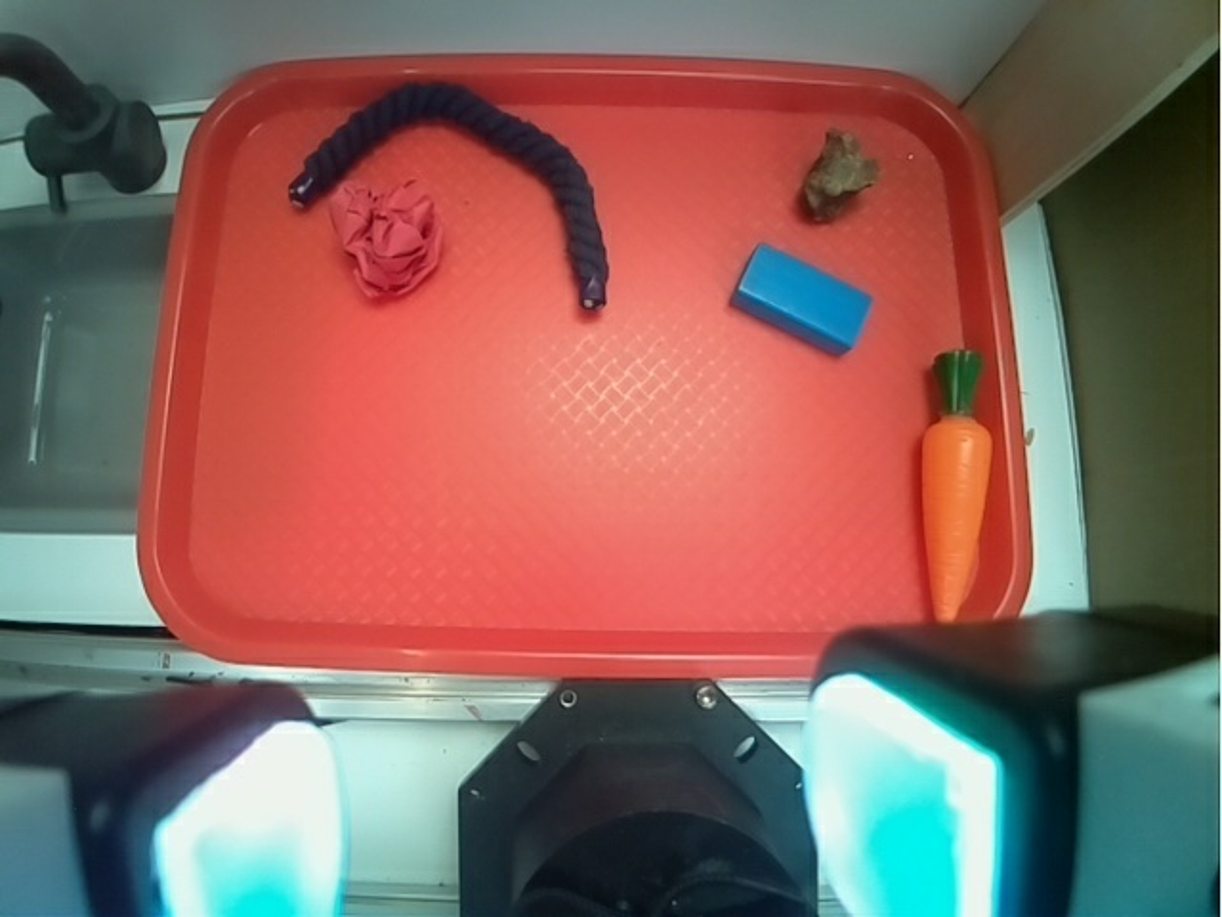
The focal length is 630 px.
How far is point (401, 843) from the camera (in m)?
0.290
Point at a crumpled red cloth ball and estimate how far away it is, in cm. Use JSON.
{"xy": [388, 235], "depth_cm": 29.1}
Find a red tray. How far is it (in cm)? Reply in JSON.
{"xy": [573, 499], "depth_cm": 30.0}
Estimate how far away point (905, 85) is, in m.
0.313
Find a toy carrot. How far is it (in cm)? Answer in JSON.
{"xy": [953, 486], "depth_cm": 28.4}
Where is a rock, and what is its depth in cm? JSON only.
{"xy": [837, 174], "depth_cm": 29.3}
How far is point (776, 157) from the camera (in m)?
0.323
